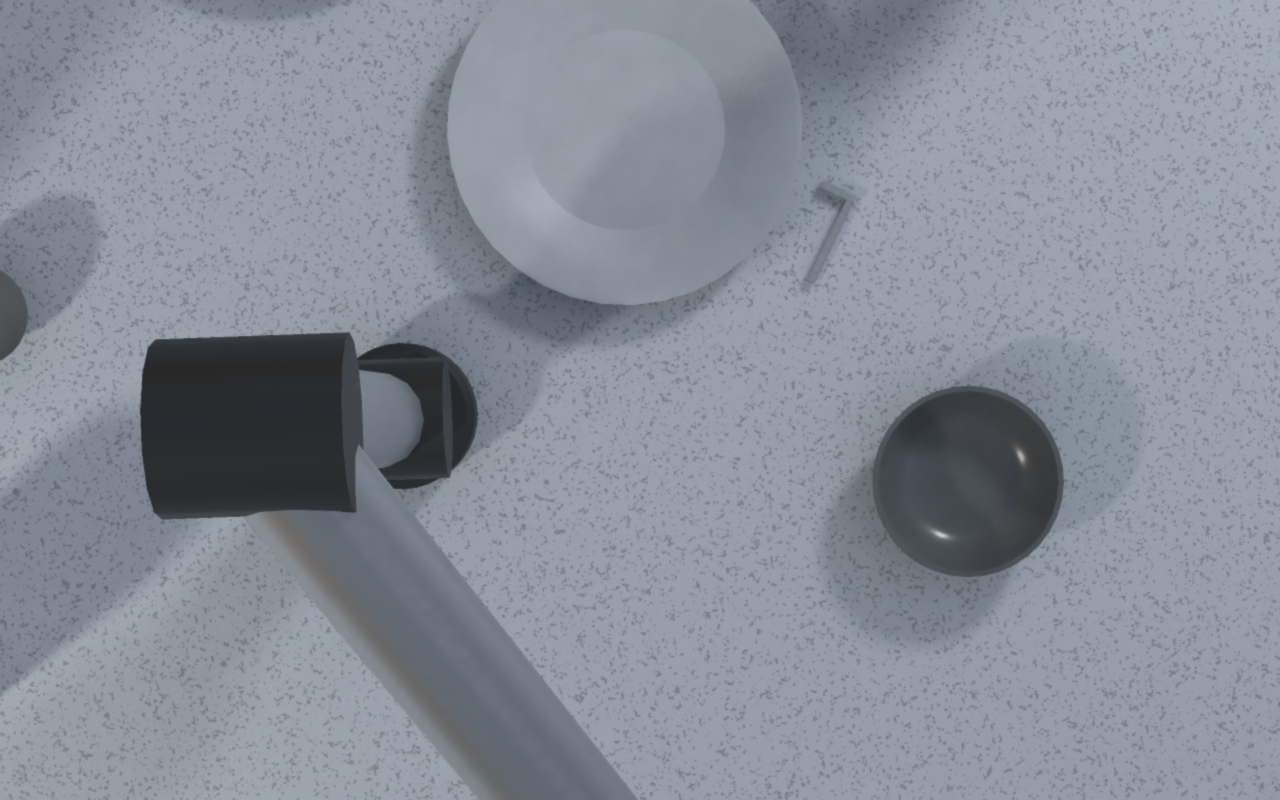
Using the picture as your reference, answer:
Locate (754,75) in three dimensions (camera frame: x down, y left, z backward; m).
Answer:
(-0.180, -0.064, -1.375)

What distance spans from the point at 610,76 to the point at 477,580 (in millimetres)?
292

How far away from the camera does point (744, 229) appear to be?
4.501ft

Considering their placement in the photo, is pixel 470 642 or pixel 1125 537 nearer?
pixel 470 642

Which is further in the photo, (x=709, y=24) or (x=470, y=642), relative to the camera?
(x=709, y=24)

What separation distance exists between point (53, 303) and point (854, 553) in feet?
1.547

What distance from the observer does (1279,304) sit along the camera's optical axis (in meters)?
1.389

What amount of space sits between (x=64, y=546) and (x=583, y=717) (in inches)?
12.10

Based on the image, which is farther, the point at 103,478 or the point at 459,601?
the point at 103,478

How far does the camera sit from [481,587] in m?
1.391

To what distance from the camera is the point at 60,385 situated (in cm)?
138.9

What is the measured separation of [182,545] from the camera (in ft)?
4.562

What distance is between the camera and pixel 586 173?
4.541 ft

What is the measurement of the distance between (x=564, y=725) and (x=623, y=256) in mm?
505

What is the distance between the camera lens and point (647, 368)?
4.558 feet

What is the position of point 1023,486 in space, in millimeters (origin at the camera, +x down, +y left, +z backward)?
(48, -214, -1383)

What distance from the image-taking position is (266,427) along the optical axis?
81.3cm
